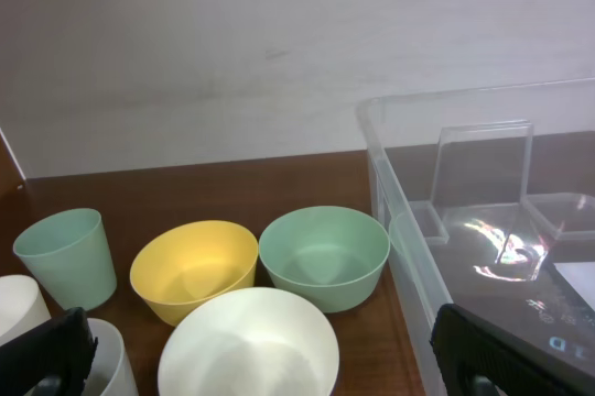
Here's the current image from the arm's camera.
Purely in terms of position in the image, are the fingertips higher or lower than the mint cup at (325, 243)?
In the image, the fingertips appear lower than the mint cup at (325, 243).
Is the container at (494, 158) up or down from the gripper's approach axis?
In the gripper's frame, pointing straight at the container at (494, 158) requires the gripper to move down.
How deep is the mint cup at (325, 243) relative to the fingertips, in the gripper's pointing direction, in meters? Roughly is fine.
Around 0.26 meters to go.
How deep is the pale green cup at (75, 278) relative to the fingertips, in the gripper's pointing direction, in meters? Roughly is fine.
Around 0.19 meters to go.
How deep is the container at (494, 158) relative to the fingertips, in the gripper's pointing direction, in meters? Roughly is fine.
Around 0.31 meters to go.
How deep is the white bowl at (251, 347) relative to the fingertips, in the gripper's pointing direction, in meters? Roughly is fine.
Around 0.13 meters to go.
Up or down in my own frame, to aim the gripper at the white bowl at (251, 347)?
In the end effector's frame, pointing straight at the white bowl at (251, 347) requires the gripper to move down.
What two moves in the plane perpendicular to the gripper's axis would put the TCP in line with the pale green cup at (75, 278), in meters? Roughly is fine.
Move the gripper 0.17 meters left and 0.14 meters down.
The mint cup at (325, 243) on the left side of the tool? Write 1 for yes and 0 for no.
0
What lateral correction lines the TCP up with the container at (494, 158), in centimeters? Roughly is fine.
25 centimeters right or so.
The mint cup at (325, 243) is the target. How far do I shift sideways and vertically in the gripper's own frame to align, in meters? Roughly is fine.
The in-plane displacement from the gripper axis to the mint cup at (325, 243) amounts to 0.06 meters right and 0.14 meters down.
